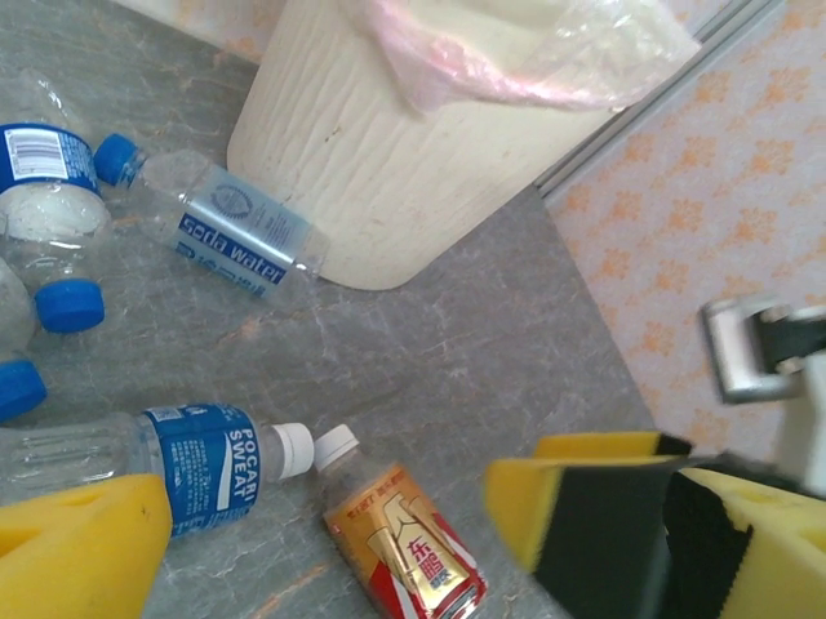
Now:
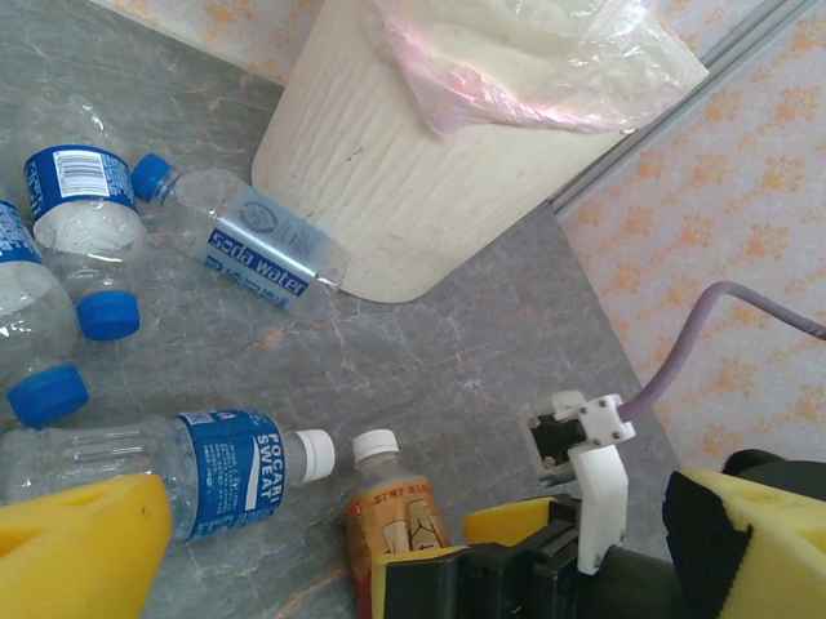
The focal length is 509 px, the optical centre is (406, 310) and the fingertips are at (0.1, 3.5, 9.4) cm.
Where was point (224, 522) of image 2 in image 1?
[195, 523]
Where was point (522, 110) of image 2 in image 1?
[506, 85]
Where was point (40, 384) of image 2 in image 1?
out of view
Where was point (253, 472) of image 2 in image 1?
[225, 470]
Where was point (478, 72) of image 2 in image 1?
[460, 45]
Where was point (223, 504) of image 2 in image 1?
[193, 505]
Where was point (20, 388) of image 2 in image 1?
out of view
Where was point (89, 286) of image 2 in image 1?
[48, 275]
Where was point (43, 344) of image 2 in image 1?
out of view
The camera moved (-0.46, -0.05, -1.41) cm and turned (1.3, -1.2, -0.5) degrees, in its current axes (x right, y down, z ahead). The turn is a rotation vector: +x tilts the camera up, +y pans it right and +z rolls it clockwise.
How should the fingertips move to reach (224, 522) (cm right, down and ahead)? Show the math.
In image 1: (195, 523)
Lens distortion: small
With the camera's turn undone = (195, 523) rotated by (-1.3, 1.2, 0.5) degrees = (204, 533)
Parallax in x = 204 - 224 = -20 px
Pixels from centre = 204 - 406 = -202 px
Depth = (focal length * move right - pixels from centre * move ahead) / parallax = (509 * (-0.46) - (-202) * (-1.41)) / (-20) = (-234.14 - 284.82) / (-20) = -518.96 / (-20) = 25.9 cm
Right of the camera = (x - centre x) * depth / focal length = (224 - 406) * 25.9 / 509 = -9.3 cm
Down from the camera = (y - centre y) * depth / focal length = (522 - 310) * 25.9 / 509 = 10.8 cm
From the fingertips = (right, down, depth) - fingertips = (-9.3, 10.8, 25.9) - (0.1, 3.5, 9.4) = (-9.4, 7.3, 16.5) cm
If I closed now, would that point be between the fingertips? no
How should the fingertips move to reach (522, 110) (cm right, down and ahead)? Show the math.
In image 1: (506, 85)
Lens distortion: small
With the camera's turn undone = (506, 85) rotated by (-1.3, 1.2, 0.5) degrees = (518, 99)
Parallax in y = 99 - 110 = -11 px
Pixels from centre = 99 - 310 = -211 px
Depth = (focal length * move down - pixels from centre * move ahead) / parallax = (509 * (-0.05) - (-211) * (-1.41)) / (-11) = (-25.45 - 297.51) / (-11) = -322.96 / (-11) = 29.4 cm
Right of the camera = (x - centre x) * depth / focal length = (522 - 406) * 29.4 / 509 = 6.7 cm
Down from the camera = (y - centre y) * depth / focal length = (110 - 310) * 29.4 / 509 = -11.6 cm
From the fingertips = (right, down, depth) - fingertips = (6.7, -11.6, 29.4) - (0.1, 3.5, 9.4) = (6.6, -15.1, 20.0) cm
If I closed now, would that point be between the fingertips? no
